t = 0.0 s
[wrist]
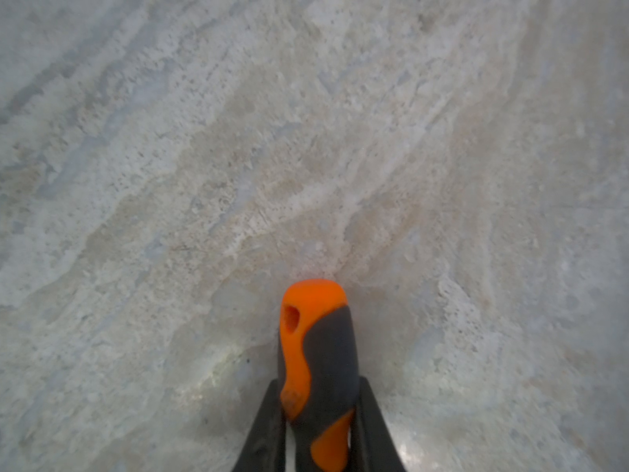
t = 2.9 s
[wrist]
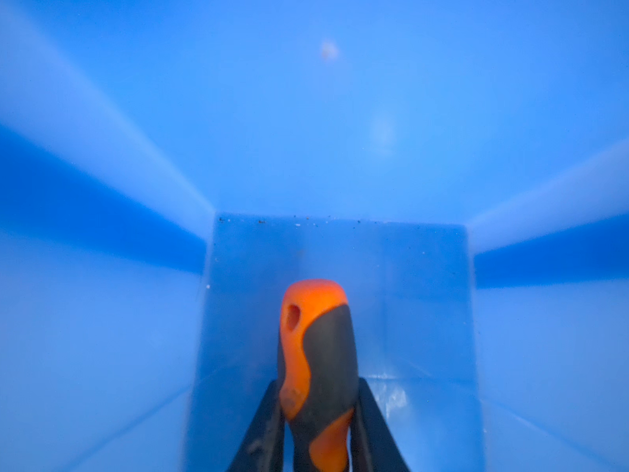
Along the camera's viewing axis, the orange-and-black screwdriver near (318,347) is 3 inches out.
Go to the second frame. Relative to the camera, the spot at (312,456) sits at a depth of 3 inches.
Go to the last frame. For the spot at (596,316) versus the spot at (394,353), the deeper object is the spot at (394,353).
